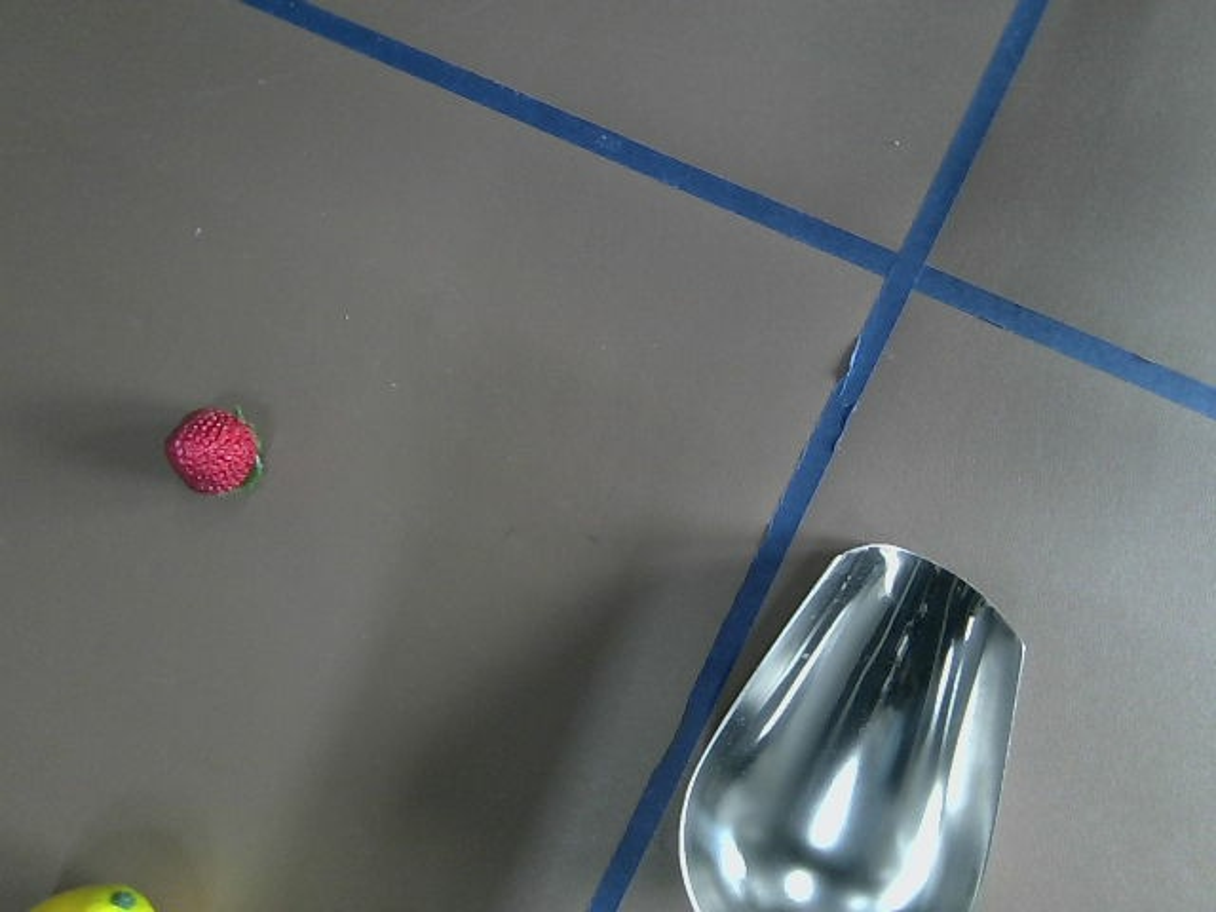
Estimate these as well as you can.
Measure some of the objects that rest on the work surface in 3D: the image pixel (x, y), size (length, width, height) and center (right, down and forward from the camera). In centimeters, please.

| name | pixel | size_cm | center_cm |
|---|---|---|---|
| red strawberry | [215, 451] | [3.0, 2.4, 3.2] | [-14.4, -0.2, 32.8] |

